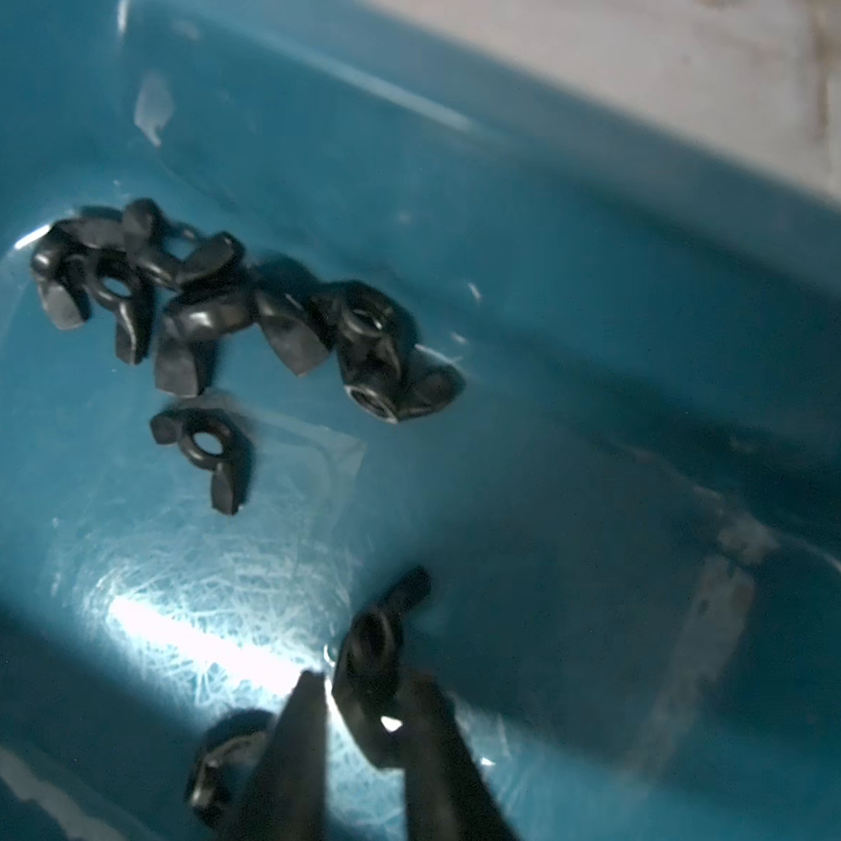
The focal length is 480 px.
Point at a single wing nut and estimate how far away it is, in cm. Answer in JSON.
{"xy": [205, 450], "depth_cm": 10.6}
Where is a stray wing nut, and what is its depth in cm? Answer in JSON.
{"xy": [223, 763], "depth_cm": 11.0}
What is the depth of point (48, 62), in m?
0.09
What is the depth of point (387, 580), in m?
0.10
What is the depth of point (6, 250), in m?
0.11
